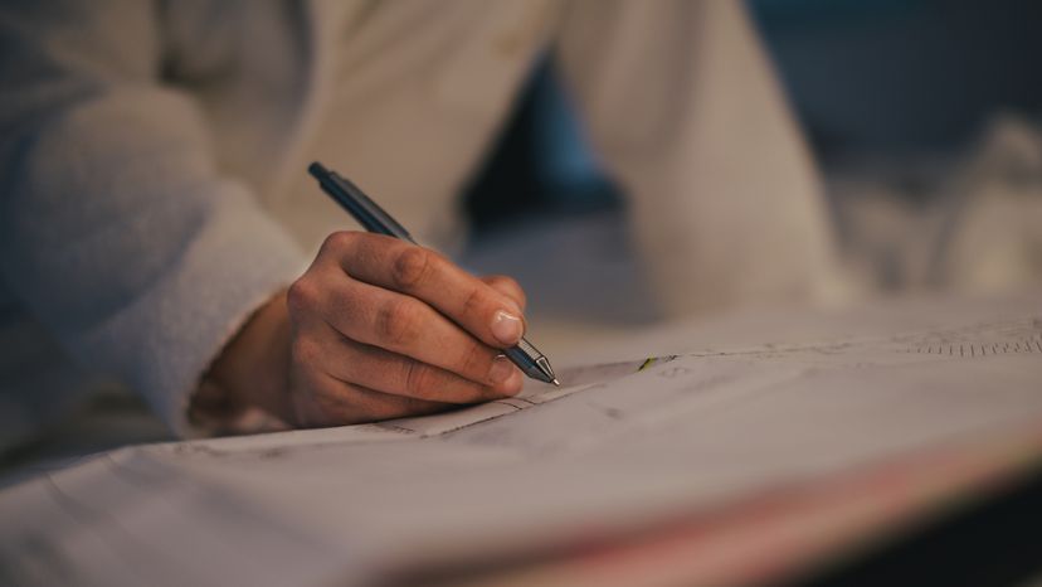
[request] If I'm looking through this camera, how far away is the pen @ (395, 229) in cm? Answer in a sentence.
[reply] By my estimate, the pen @ (395, 229) is 30.5 cm from the camera.
[request] So how far is the pen @ (395, 229) from the point at (61, 233) in cm? Answer in a sentence.
[reply] The estimated distance from the point at (61, 233) to the pen @ (395, 229) is 15.2 cm.
[request] Would you say the point at (339, 253) or the point at (992, 437) is farther from the camera? Answer in a sentence.
[reply] Seen from the camera, of the point at (339, 253) and the point at (992, 437) the further one is the point at (339, 253).
[request] Please determine how far apart the point at (339, 253) and the point at (307, 106) are. Answer in cm. Answer in a sentence.
[reply] The actual distance between the point at (339, 253) and the point at (307, 106) is close to 17.6 cm.
